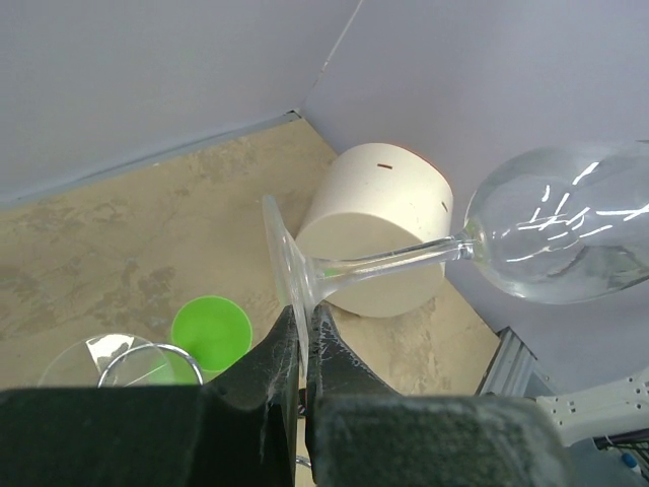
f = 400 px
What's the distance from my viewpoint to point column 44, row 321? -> 0.483 m
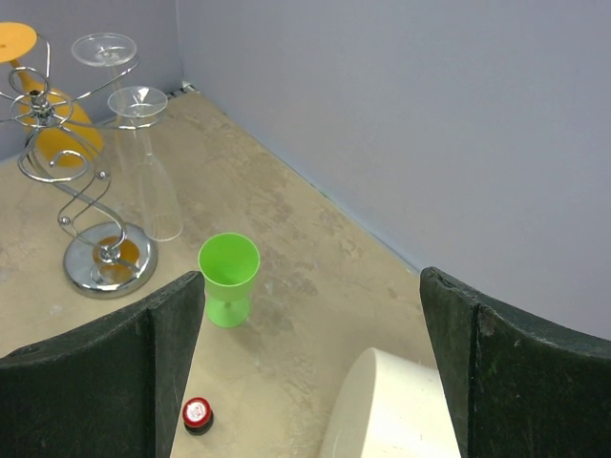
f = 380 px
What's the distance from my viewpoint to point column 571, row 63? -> 0.437 m
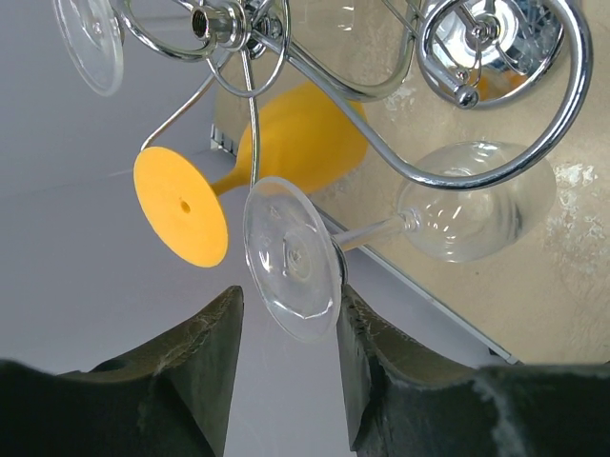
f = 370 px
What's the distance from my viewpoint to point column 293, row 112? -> 0.261 m
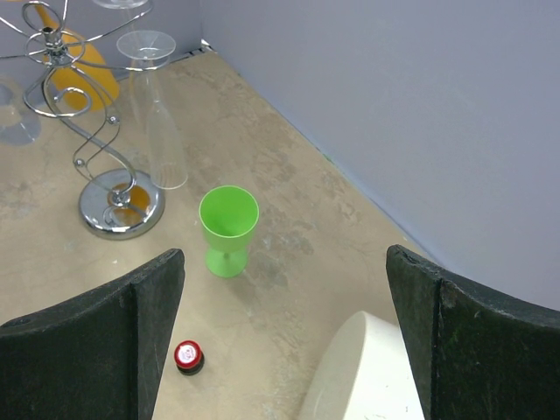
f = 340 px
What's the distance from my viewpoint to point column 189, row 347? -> 0.464 m
